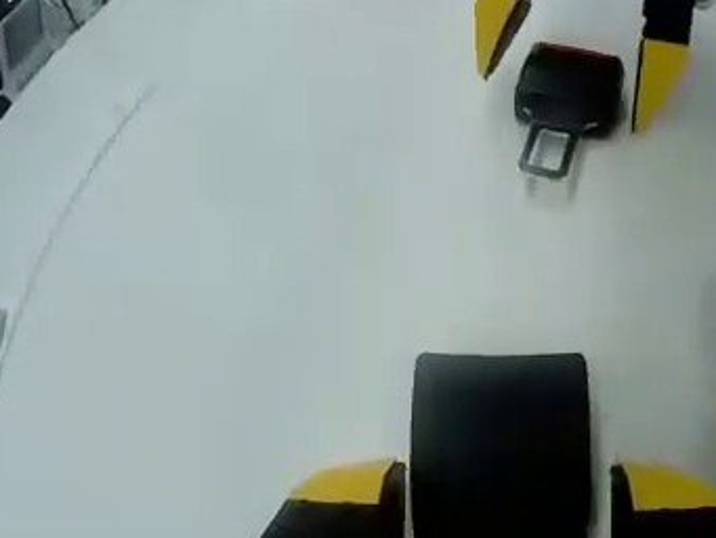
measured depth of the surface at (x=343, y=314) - 176 millimetres
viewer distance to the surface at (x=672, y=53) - 138 millimetres
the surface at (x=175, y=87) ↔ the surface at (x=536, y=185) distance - 297 millimetres
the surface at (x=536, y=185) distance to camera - 180 millimetres
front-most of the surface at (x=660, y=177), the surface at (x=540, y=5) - The surface at (x=660, y=177)
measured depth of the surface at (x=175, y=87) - 325 millimetres
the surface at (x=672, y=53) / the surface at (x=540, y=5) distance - 162 millimetres
